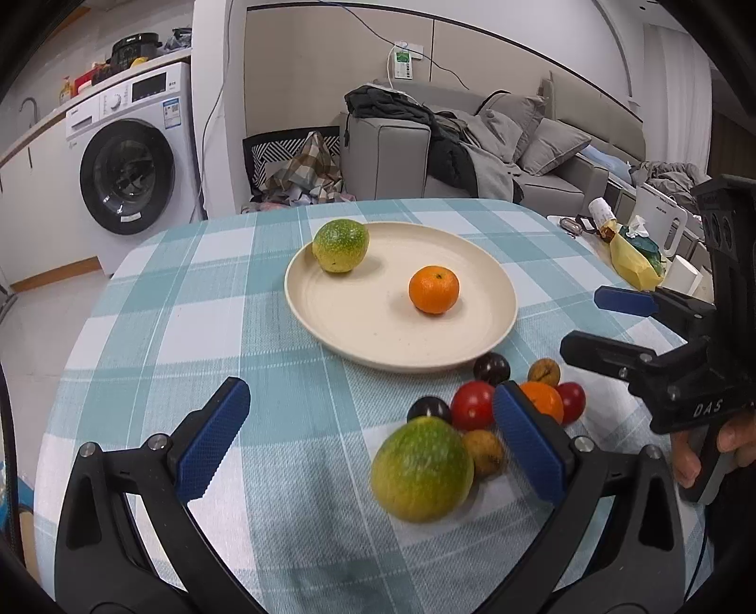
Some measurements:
What gripper opening do I need for the green citrus at 340,246?
approx. 5.3cm
Confirm or deny: the orange at 433,289 is wider than 1.7cm. (Y/N)
Y
Along the viewing direction, how far away is the cream plate at 369,326?
approx. 22.4cm
Is the large green-yellow fruit at 422,470 nearer the camera than the green citrus at 340,246, or is it the reverse?
the large green-yellow fruit
